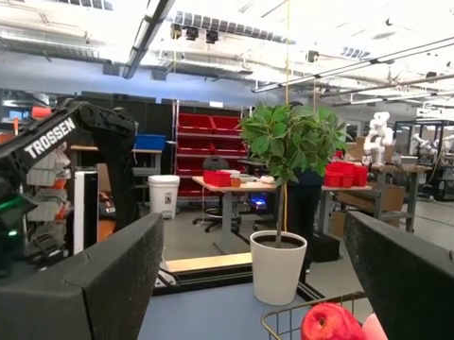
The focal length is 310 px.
**Question:** Estimate how much forward motion is left before the fingertips draw even with the red apple @ (330, 324). No need to be exact.
**Answer:** 20cm

**Question:** With respect to the gripper, is the red apple @ (330, 324) located on the left or on the right?
**Answer:** Right

